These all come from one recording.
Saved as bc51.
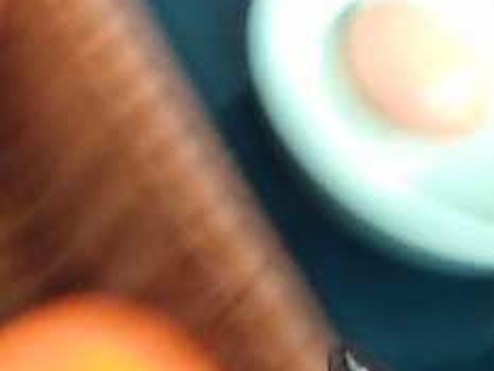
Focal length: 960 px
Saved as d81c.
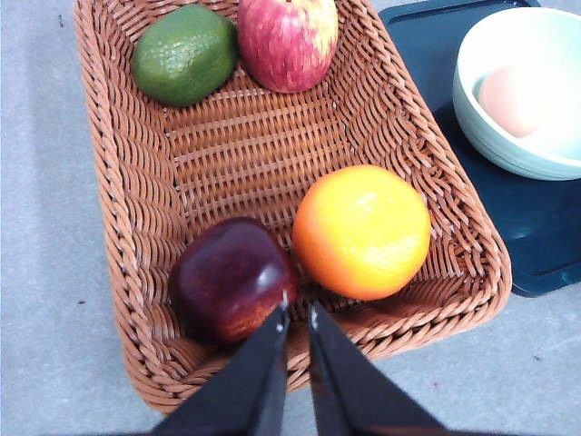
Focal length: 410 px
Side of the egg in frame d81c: right.
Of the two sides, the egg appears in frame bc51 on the right.
